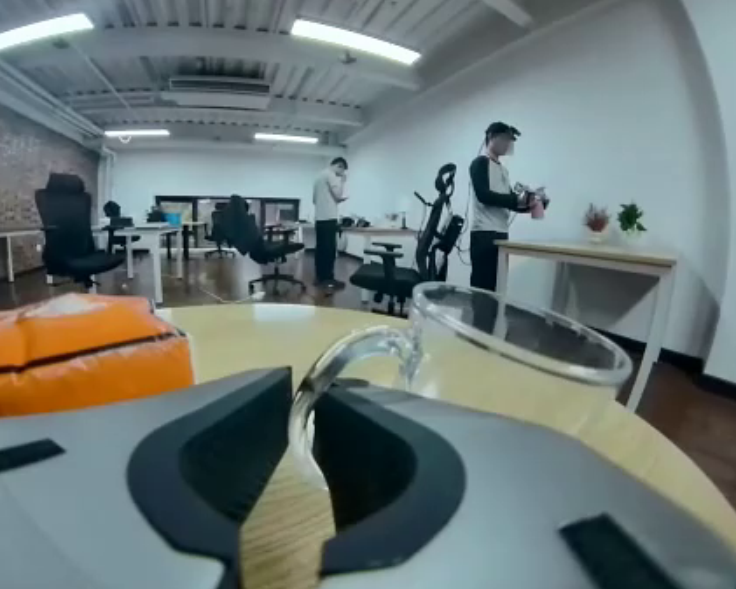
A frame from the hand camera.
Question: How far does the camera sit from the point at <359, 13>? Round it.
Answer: 175 centimetres

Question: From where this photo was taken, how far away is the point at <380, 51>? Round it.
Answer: 175 centimetres

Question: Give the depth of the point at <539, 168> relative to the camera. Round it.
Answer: 210 centimetres

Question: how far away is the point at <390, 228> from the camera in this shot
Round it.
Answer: 286 centimetres

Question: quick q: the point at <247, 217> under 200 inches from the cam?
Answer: yes

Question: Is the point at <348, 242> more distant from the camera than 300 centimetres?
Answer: yes

